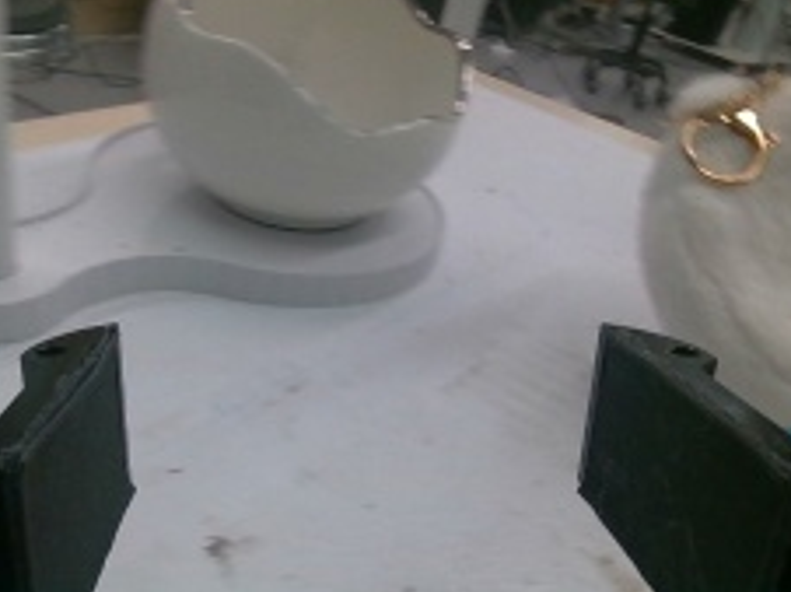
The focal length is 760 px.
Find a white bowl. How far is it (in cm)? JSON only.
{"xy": [330, 29], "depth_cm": 36.0}
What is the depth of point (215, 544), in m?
0.205
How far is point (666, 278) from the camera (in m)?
0.272
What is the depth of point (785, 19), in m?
3.600
